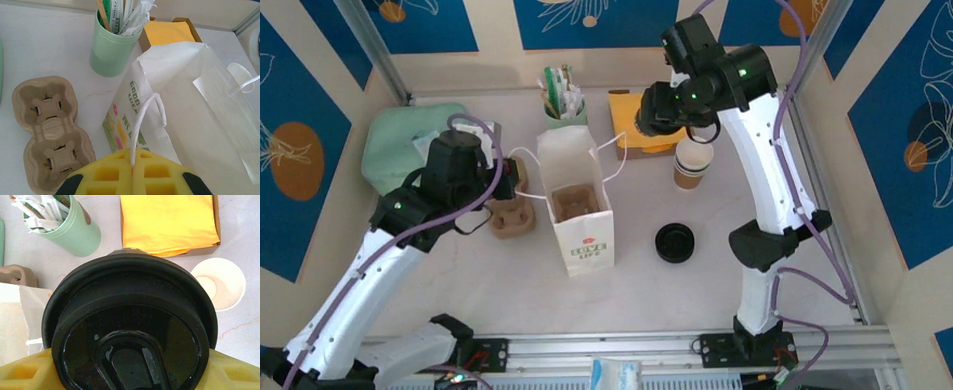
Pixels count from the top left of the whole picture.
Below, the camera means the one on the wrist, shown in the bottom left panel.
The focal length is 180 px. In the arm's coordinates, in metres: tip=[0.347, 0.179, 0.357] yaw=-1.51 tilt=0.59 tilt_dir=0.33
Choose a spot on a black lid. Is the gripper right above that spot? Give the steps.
Black lid: at (129, 335)
Spot straight below the gripper: (131, 357)
Error right in the image ~ 0.004 m
Error up in the image ~ 0.015 m
Image right, in the arm's axes = (cos(yaw), sin(yaw)) = (cos(-1.51), sin(-1.51)) = (0.061, -0.998)
Image up, in the arm's axes = (-sin(yaw), cos(yaw)) = (0.998, 0.061)
Move = error right * image right + error up * image up = 0.004 * (0.061, -0.998) + 0.015 * (0.998, 0.061) = (0.015, -0.003) m
Goal = tip + move = (0.347, 0.179) + (0.015, -0.003) = (0.362, 0.176) m
Distance to move = sqrt(0.015**2 + (-0.003)**2) = 0.015 m
Lined up (within 0.02 m)? 0.015 < 0.02, so yes
